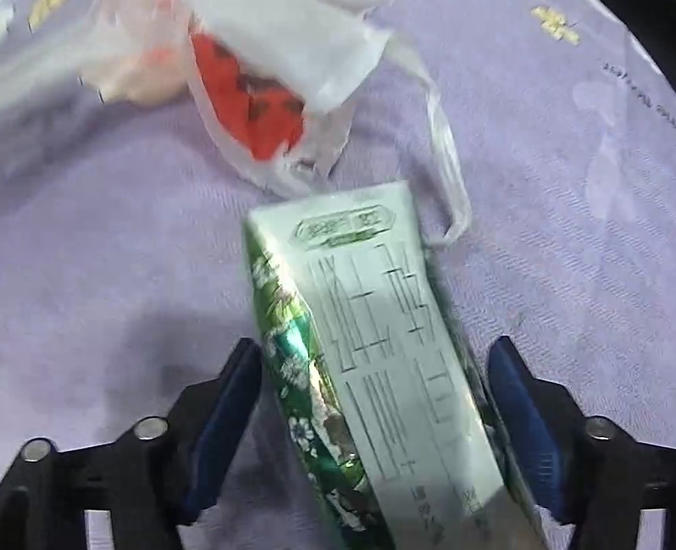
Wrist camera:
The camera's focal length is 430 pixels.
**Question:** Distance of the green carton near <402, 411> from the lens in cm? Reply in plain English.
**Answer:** 9.4 cm from the camera.

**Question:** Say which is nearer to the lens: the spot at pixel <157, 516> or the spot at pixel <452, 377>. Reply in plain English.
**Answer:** The spot at pixel <157, 516>, it seems.

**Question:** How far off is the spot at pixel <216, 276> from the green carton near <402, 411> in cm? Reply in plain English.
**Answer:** ~8.5 cm

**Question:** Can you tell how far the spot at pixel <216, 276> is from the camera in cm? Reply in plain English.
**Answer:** Looks like 14.8 cm.

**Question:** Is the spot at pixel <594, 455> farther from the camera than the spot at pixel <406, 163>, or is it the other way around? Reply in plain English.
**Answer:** The spot at pixel <406, 163>, I'd say.

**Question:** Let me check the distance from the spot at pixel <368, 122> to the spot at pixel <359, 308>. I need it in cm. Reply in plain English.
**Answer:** It comes to 10.9 cm.

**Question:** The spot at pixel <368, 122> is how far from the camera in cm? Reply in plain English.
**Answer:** Roughly 17.8 cm from the viewpoint.

